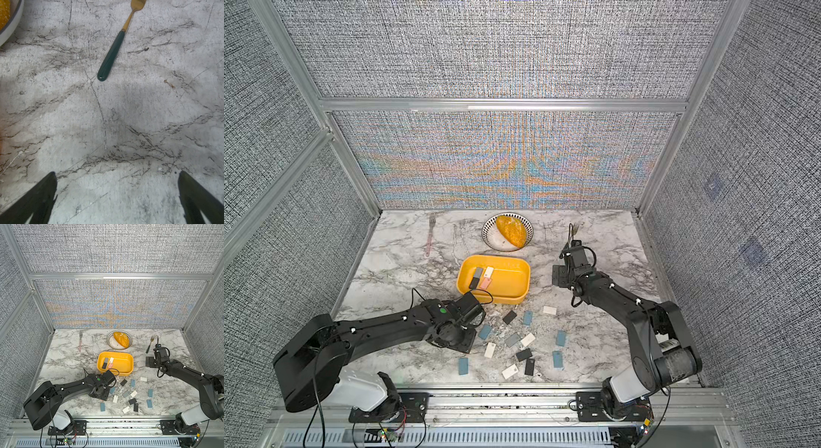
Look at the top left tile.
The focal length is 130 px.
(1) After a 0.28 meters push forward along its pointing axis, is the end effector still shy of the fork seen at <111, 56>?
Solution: No.
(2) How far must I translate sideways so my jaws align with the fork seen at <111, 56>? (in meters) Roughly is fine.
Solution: Left by 0.01 meters.
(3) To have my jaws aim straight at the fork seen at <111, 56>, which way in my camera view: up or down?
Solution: Up.
